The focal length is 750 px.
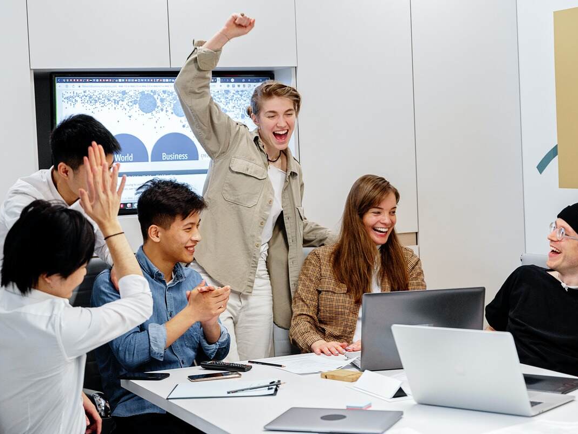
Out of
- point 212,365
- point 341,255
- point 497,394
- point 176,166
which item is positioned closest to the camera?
point 497,394

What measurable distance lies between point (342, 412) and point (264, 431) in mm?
227

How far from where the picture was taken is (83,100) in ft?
12.3

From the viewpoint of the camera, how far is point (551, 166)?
431 centimetres

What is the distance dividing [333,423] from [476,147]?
294cm

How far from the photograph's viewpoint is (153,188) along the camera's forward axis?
264 cm

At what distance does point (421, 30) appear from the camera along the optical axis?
4.27 meters

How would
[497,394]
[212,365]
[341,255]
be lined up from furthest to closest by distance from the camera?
[341,255], [212,365], [497,394]

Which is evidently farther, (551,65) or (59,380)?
(551,65)

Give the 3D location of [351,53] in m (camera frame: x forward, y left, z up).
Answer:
(4.09, -0.34, 0.89)

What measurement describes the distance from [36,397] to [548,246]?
3280 mm

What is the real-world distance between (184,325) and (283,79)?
2046mm

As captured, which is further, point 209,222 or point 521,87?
point 521,87

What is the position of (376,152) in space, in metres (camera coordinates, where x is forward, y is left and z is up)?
(4.17, -0.49, 0.36)

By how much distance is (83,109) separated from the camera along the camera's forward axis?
148 inches

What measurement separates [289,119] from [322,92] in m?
0.85

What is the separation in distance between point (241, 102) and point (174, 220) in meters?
1.61

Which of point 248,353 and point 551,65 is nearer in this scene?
point 248,353

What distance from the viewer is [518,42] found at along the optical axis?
449cm

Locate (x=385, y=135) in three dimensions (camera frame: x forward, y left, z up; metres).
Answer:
(4.19, -0.54, 0.46)

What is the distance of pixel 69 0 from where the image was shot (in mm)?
3522

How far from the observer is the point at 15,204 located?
8.14 feet

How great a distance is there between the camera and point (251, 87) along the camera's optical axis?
13.3ft
